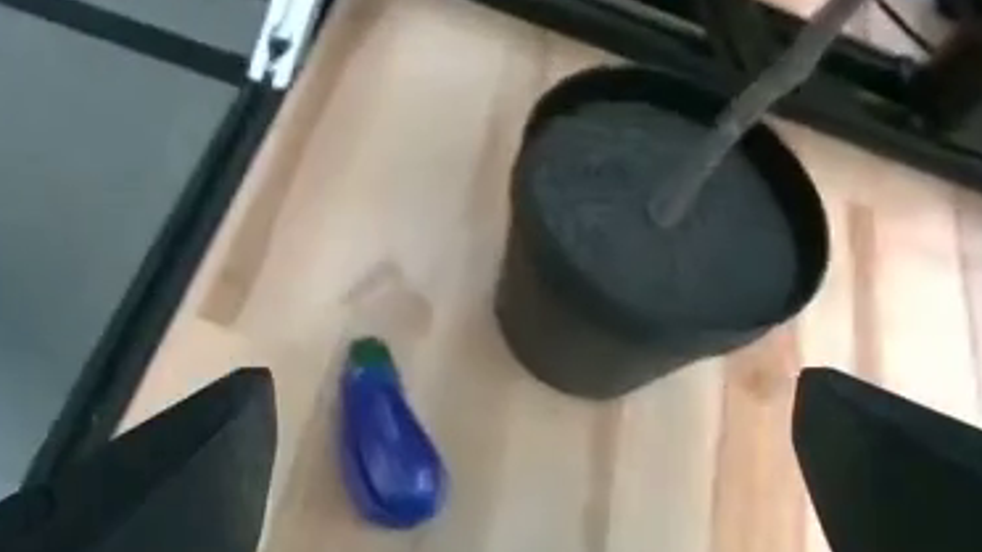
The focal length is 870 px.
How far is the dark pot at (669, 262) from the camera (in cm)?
32.4
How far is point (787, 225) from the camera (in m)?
0.331
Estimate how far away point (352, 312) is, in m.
0.359
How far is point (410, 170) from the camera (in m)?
0.407
